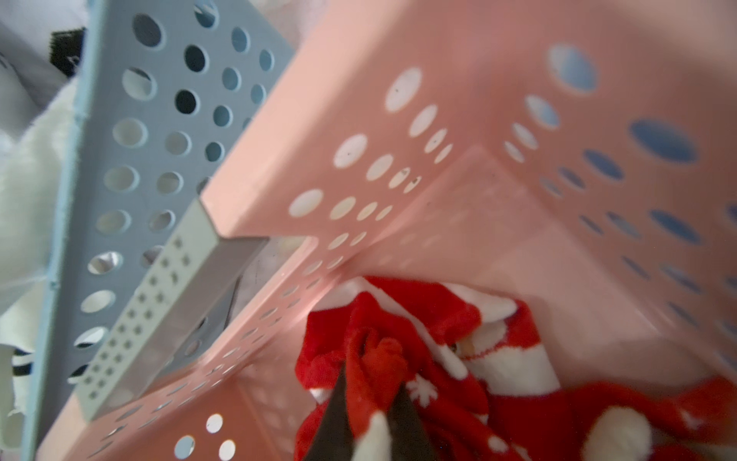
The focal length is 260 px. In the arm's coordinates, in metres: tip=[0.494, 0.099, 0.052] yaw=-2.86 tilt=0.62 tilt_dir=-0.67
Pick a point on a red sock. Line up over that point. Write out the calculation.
Red sock: at (375, 359)
Where the gripper would land: (390, 340)
Offset right in the image ≈ 0.010 m (measured parallel to the ground, though from here the point appears left of the landing spot)
Offset up in the image ≈ 0.012 m (measured parallel to the ground, though from here the point appears below the landing spot)
Image right, in the arm's axes = (cos(yaw), sin(yaw)) = (cos(-2.86), sin(-2.86)) = (-0.961, -0.278)
Image up, in the arm's axes = (-sin(yaw), cos(yaw)) = (0.278, -0.961)
Move = offset right · image right + offset up · image up = 0.010 · (-0.961, -0.278) + 0.012 · (0.278, -0.961) = (-0.006, -0.014) m
New position = tip + move = (0.494, 0.099) + (-0.006, -0.014) = (0.488, 0.085) m
Length of the move = √((-0.006)² + (-0.014)²) = 0.015 m
Lined up already (within 0.02 m)? 0.015 < 0.02, so yes
